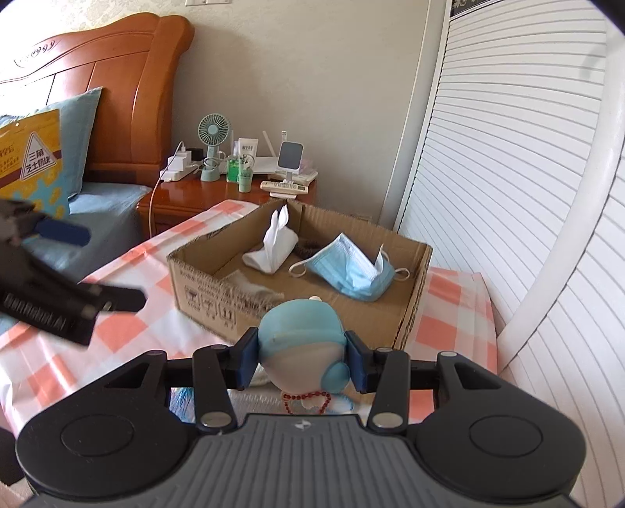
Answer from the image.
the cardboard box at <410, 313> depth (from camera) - 26.9 cm
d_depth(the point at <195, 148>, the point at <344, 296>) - 54.2 cm
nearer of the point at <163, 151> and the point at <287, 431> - the point at <287, 431>
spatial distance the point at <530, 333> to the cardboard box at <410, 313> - 21.3 cm
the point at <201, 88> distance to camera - 86.6 cm
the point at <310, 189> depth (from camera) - 89.2 cm
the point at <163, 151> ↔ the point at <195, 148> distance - 12.0 cm
